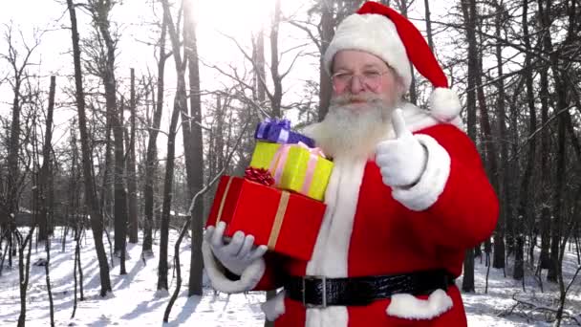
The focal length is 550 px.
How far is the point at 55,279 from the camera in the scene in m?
14.8

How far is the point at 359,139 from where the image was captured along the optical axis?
2.09m

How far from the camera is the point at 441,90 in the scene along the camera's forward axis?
7.00 feet

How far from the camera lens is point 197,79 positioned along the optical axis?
35.1 feet

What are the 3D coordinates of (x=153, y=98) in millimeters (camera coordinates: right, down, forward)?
(-4356, -2079, 17422)

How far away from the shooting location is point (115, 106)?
14.2 m

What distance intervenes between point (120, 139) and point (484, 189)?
1502 cm

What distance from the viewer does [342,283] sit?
6.42ft

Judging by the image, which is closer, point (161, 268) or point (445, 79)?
point (445, 79)

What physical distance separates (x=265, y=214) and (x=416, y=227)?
516 mm

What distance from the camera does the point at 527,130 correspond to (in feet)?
51.7

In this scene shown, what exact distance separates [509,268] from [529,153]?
616 centimetres

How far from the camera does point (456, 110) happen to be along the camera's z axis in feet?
6.86

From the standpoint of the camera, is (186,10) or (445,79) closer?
(445,79)

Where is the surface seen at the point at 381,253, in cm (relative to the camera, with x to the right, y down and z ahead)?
(32, 32, 195)

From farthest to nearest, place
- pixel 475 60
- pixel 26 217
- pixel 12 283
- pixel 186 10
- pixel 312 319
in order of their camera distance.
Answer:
pixel 26 217 → pixel 12 283 → pixel 186 10 → pixel 475 60 → pixel 312 319

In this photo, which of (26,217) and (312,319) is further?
(26,217)

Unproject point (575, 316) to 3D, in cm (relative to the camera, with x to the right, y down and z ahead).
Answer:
(399, 213, 768)

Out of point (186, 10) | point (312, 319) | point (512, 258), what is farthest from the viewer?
point (512, 258)

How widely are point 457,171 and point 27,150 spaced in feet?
22.3

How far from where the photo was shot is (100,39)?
595 inches

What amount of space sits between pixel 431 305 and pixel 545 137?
38.0ft

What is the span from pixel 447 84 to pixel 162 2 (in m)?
9.29
